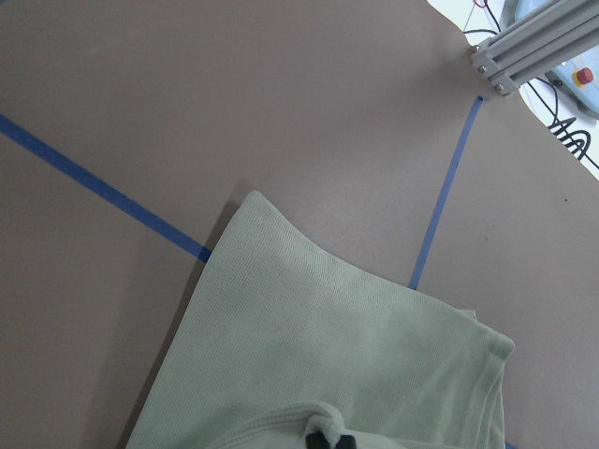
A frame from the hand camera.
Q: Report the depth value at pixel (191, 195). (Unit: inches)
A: 13.0 in.
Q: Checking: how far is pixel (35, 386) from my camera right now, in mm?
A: 258 mm.
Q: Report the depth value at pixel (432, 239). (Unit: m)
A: 0.439 m.
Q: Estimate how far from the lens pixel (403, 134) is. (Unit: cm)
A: 45.1 cm.
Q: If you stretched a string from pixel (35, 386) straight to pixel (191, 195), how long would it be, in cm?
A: 15.8 cm.
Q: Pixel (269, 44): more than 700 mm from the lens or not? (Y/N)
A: N.
